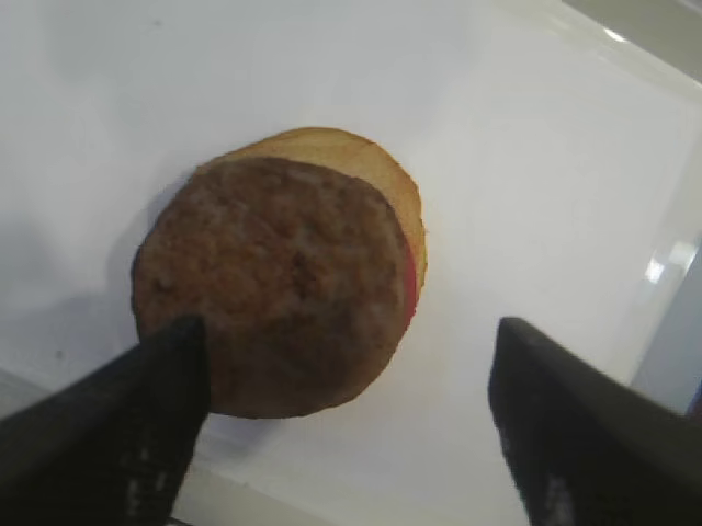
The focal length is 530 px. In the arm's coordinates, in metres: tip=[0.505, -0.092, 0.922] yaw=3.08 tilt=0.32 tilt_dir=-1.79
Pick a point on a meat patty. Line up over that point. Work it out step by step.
Meat patty: at (274, 285)
Spot straight below the gripper: (343, 314)
Error right in the picture ≈ -0.023 m
Error up in the picture ≈ 0.010 m
Picture right, in the arm's axes = (cos(yaw), sin(yaw)) = (cos(3.08), sin(3.08)) = (-0.998, 0.062)
Picture up, in the arm's axes = (-sin(yaw), cos(yaw)) = (-0.062, -0.998)
Move = error right × picture right + error up × picture up = -0.023 × (-0.998, 0.062) + 0.010 × (-0.062, -0.998) = (0.022, -0.011) m
Goal = tip + move = (0.505, -0.092) + (0.022, -0.011) = (0.527, -0.103) m
Distance to move = √(0.022² + (-0.011)²) = 0.025 m
Lined up to begin with (within 0.02 m)? 0.025 ≥ 0.02, so no
